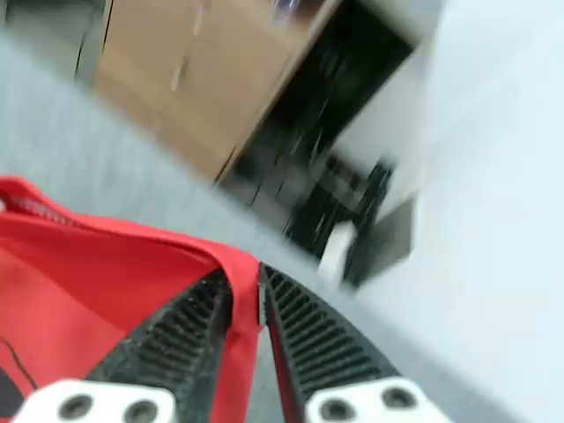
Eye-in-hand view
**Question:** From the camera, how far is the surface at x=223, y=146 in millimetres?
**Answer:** 1202

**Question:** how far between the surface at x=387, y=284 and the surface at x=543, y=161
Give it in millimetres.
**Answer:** 419

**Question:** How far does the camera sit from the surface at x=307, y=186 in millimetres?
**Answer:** 1491

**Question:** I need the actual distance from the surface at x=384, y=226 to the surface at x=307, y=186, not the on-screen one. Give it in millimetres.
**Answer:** 405

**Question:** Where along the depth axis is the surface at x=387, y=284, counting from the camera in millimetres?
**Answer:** 973

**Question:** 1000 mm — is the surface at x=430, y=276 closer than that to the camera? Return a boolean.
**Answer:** True

